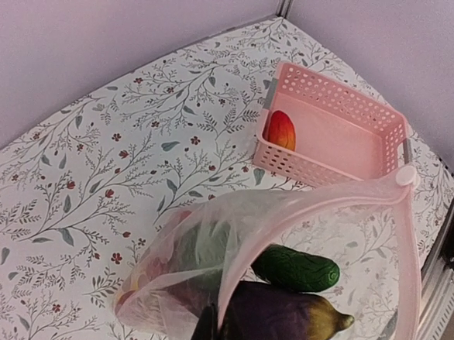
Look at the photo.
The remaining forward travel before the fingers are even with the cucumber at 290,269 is 8.4 cm.
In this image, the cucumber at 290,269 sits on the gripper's right.
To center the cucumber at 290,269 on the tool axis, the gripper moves 5.6 cm to the right and 5.8 cm down.
